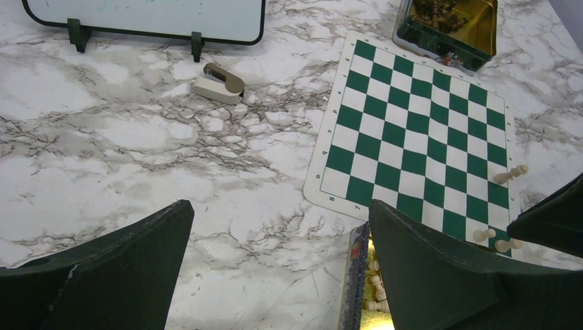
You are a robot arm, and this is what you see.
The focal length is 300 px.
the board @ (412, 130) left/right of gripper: right
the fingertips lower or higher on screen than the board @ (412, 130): lower
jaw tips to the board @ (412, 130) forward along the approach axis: 10.4 in
